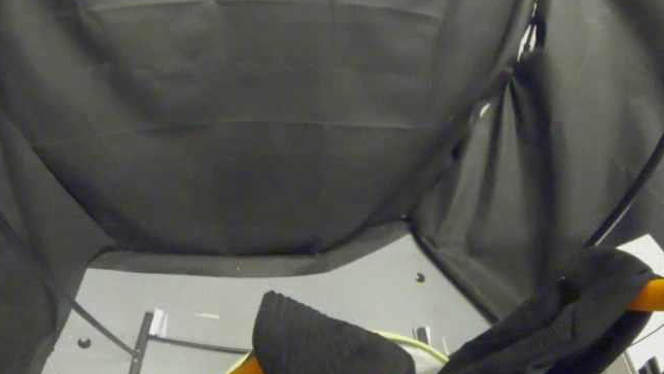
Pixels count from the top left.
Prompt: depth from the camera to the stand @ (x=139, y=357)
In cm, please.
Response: 66.7 cm

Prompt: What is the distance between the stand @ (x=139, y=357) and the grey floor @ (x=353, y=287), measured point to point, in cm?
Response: 70.8 cm

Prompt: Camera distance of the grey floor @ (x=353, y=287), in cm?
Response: 103.3 cm

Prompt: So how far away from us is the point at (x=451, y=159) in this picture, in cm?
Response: 119.2 cm

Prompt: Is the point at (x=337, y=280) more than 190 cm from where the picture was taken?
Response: no

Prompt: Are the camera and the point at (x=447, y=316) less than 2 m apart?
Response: yes

